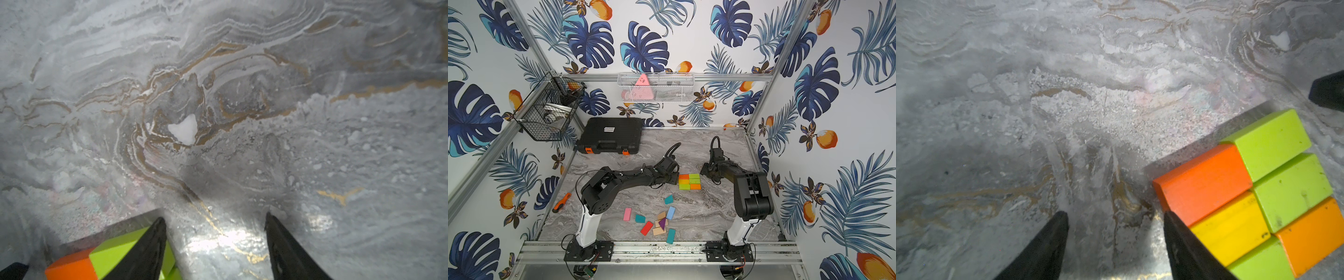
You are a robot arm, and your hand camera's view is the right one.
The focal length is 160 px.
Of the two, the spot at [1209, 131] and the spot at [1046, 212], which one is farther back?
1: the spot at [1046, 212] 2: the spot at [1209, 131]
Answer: 2
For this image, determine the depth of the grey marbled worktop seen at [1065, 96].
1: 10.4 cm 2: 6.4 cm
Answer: 1
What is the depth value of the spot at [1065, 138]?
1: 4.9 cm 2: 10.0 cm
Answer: 2
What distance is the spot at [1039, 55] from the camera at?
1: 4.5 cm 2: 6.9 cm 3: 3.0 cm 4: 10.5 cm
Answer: 4
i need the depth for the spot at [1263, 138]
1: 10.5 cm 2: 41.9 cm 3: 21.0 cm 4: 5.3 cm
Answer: 1
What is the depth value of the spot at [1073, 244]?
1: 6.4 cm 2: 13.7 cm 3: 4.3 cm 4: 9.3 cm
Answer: 4
